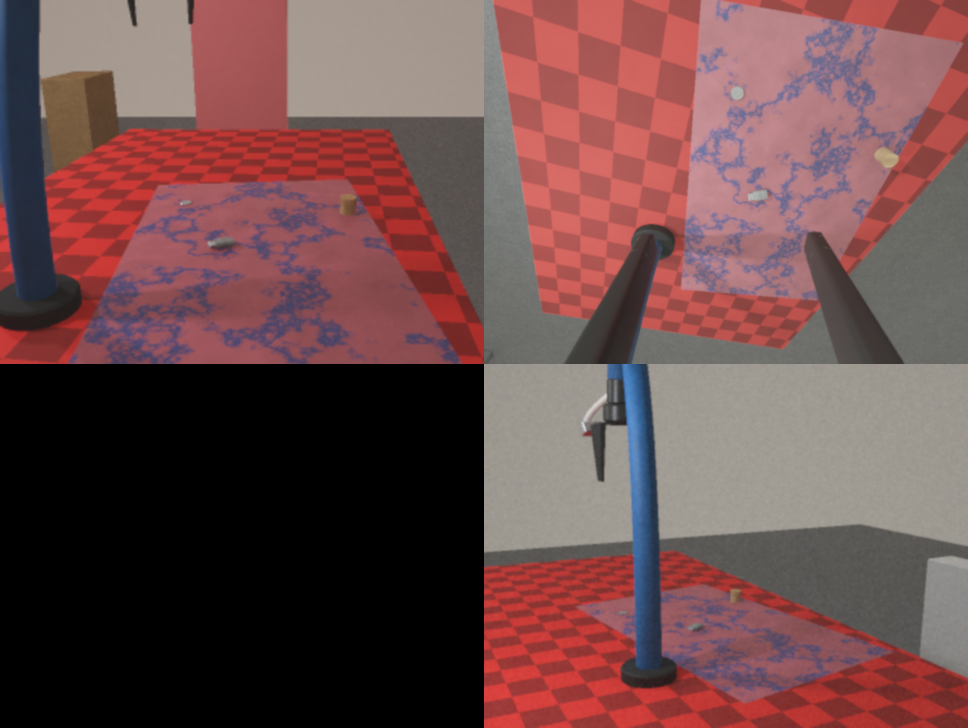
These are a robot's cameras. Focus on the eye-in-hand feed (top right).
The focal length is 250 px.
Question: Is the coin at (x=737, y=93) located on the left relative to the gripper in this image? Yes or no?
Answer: No.

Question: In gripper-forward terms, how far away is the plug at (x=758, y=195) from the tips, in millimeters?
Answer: It's 274 mm.

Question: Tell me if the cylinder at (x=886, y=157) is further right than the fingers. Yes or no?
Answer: Yes.

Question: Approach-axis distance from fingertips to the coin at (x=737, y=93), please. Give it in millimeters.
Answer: I'd say 288 mm.

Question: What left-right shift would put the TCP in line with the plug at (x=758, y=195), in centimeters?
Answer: For the plug at (x=758, y=195): 5.7 cm to the right.

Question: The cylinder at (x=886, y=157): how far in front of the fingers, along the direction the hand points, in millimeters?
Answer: 261 mm in the pointing direction.

